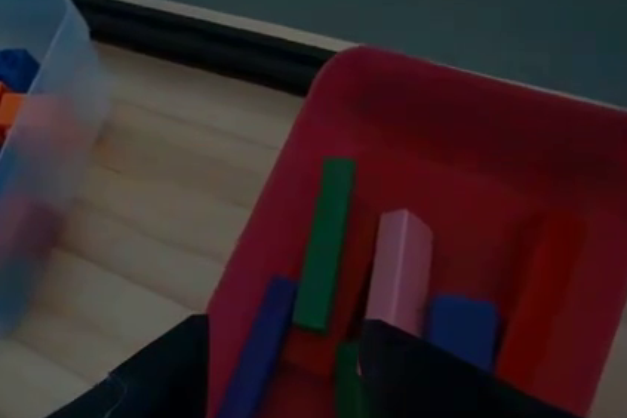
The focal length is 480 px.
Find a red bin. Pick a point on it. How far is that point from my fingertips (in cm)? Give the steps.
Where the fingertips would meet: pixel (292, 334), depth ≈ 10.9 cm
Red bin: pixel (596, 177), depth ≈ 18.8 cm
Forward = object depth − fingertip depth = 18.8 − 10.9 = 7.9 cm
Right of the fingertips ≈ 12.8 cm
Down from the fingertips ≈ -4.8 cm
Distance = √(forward² + right² + down²) = √(7.9² + 12.8² + (-4.8)²) = 15.8 cm
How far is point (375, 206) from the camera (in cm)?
23.6
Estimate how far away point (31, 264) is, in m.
0.26
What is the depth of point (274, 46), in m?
0.26
